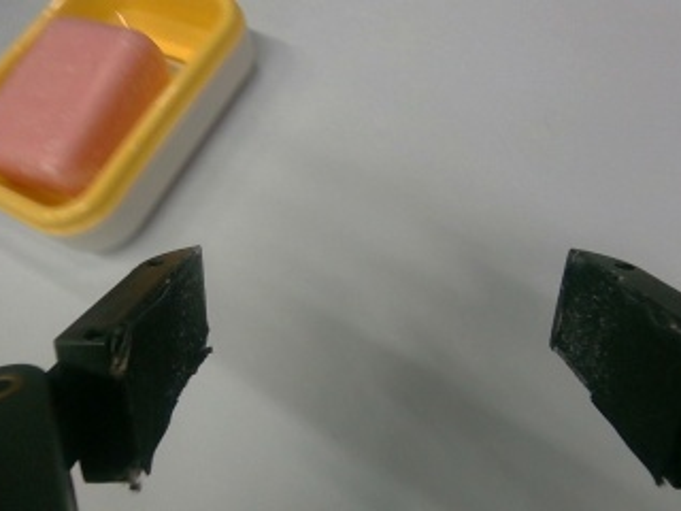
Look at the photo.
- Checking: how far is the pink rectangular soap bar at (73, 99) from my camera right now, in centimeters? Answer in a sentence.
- The pink rectangular soap bar at (73, 99) has a depth from the camera of 18.3 centimeters.
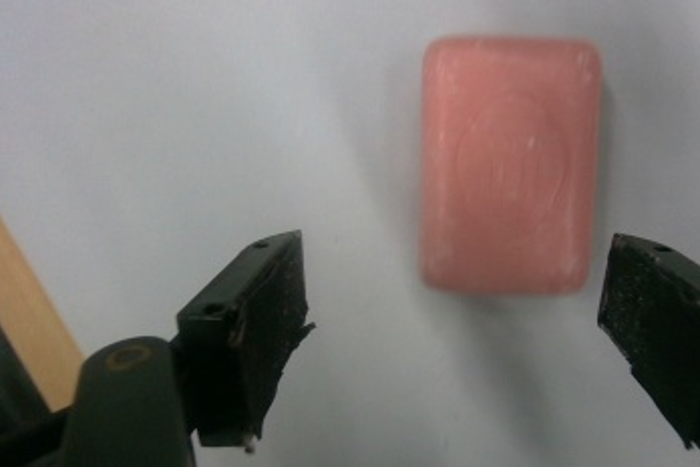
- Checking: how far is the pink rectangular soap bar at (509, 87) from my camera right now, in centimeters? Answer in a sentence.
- The pink rectangular soap bar at (509, 87) has a depth from the camera of 12.6 centimeters.
